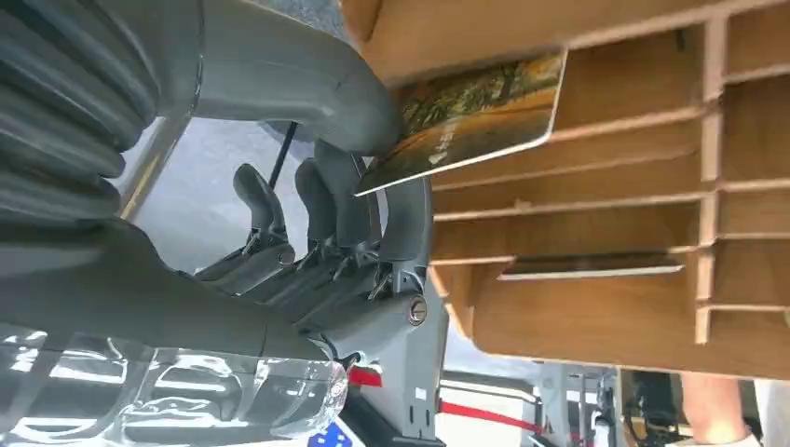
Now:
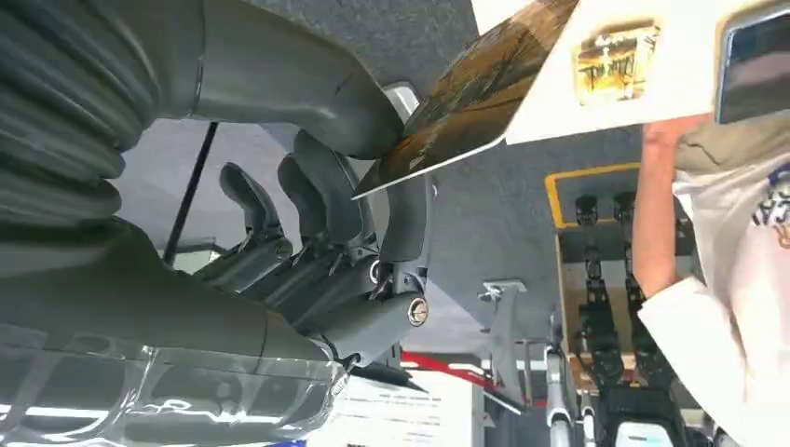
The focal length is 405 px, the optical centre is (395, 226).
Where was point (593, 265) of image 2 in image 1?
hidden
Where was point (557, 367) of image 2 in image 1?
[607, 435]
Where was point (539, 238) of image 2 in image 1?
hidden
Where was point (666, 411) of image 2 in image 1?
out of view
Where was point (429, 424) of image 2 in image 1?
out of view
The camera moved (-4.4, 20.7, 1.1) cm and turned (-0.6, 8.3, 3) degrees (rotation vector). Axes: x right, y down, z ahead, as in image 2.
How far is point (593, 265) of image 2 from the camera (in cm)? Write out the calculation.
In image 1: hidden, so can't triangulate
Depth by eye ≈ 210.9 cm
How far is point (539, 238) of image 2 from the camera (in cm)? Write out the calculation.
In image 1: hidden, so can't triangulate
Depth by eye ≈ 274.5 cm
